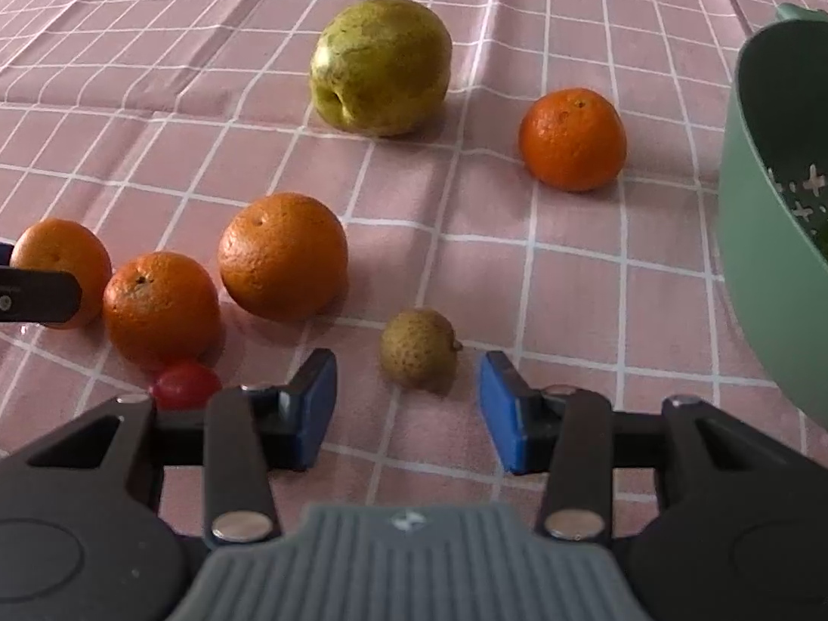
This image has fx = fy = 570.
The breadth of the orange at (282, 256) is about 5 centimetres.
The orange at (282, 256) appears at a camera distance of 18 centimetres.
The estimated distance from the pink checked cloth at (109, 75) to the orange at (282, 256) is 22 centimetres.
